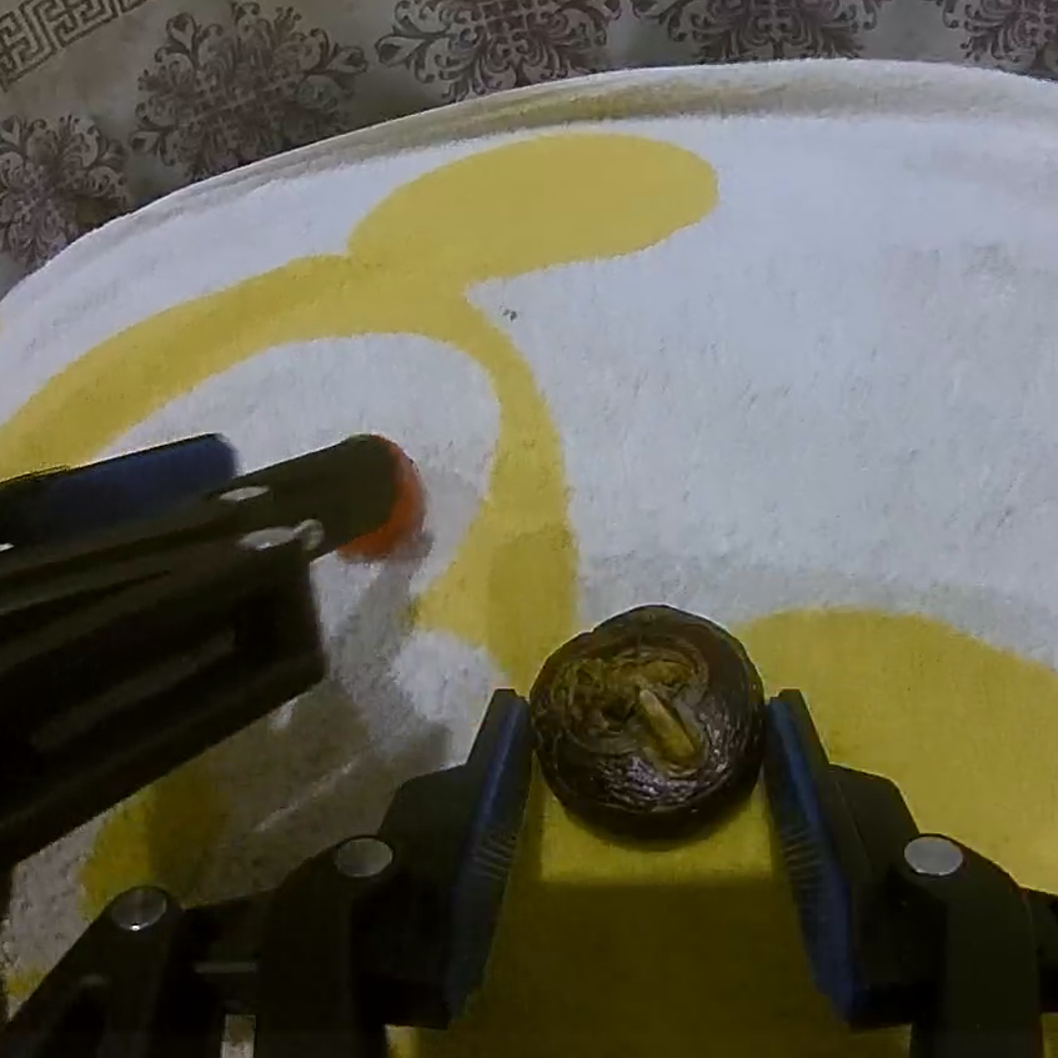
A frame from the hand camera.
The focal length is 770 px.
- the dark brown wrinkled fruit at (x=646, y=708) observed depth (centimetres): 11.2
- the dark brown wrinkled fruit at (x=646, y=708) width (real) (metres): 0.037
